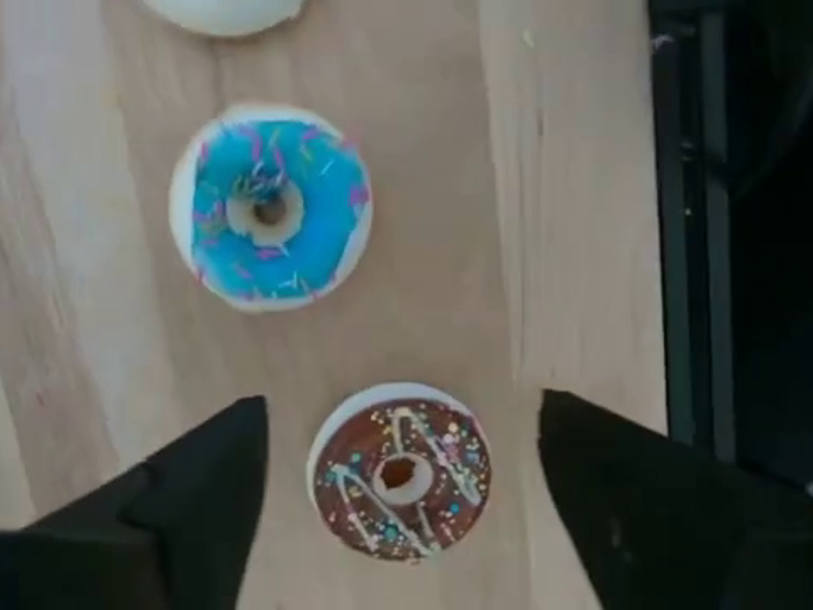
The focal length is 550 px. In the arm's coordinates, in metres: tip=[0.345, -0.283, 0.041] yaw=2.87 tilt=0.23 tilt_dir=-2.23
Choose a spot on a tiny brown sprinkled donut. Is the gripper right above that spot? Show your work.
Tiny brown sprinkled donut: at (398, 465)
Spot straight below the gripper: (371, 357)
Offset right in the picture ≈ 0.007 m
Offset up in the picture ≈ -0.027 m
Picture right, in the arm's axes = (cos(yaw), sin(yaw)) = (cos(2.87), sin(2.87)) = (-0.963, 0.268)
Picture up, in the arm's axes = (-sin(yaw), cos(yaw)) = (-0.268, -0.963)
Move = offset right × picture right + offset up × picture up = 0.007 × (-0.963, 0.268) + (-0.027) × (-0.268, -0.963) = (0.000, 0.028) m
Target = tip + move = (0.345, -0.283) + (0.000, 0.028) = (0.345, -0.255) m
Distance to move = √(0.000² + 0.028²) = 0.028 m
Lined up (within 0.02 m)? 0.028 ≥ 0.02, so no
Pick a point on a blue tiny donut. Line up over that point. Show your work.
Blue tiny donut: at (270, 183)
Spot straight below the gripper: (371, 357)
Offset right in the picture ≈ -0.025 m
Offset up in the picture ≈ 0.046 m
Picture right, in the arm's axes = (cos(yaw), sin(yaw)) = (cos(2.87), sin(2.87)) = (-0.963, 0.268)
Picture up, in the arm's axes = (-sin(yaw), cos(yaw)) = (-0.268, -0.963)
Move = offset right × picture right + offset up × picture up = -0.025 × (-0.963, 0.268) + 0.046 × (-0.268, -0.963) = (0.012, -0.051) m
Target = tip + move = (0.345, -0.283) + (0.012, -0.051) = (0.357, -0.334) m
Distance to move = √(0.012² + (-0.051)²) = 0.052 m
Lined up before moving (within 0.02 m)? 0.052 ≥ 0.02, so no
